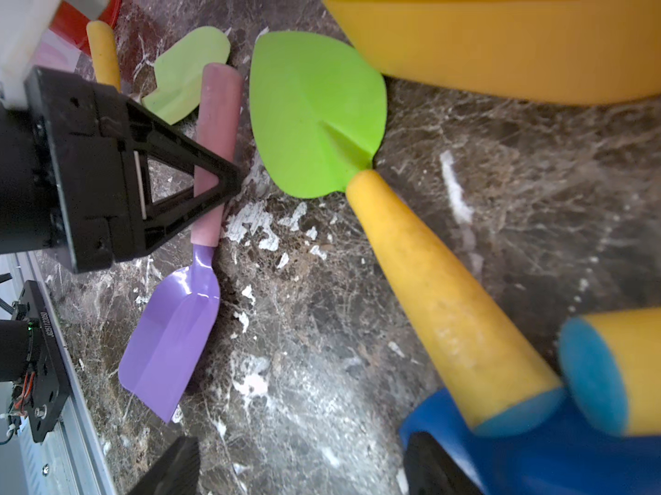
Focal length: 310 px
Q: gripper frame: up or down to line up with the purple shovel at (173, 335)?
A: down
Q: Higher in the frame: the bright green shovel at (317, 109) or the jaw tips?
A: the bright green shovel at (317, 109)
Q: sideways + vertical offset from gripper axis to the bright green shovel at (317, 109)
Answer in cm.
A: 1cm to the right, 9cm up
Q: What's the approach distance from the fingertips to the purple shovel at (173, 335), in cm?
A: 10cm
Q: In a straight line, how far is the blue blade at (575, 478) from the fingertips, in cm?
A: 8cm
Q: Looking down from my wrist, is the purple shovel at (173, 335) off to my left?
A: yes
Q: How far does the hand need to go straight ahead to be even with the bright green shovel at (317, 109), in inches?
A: 4in
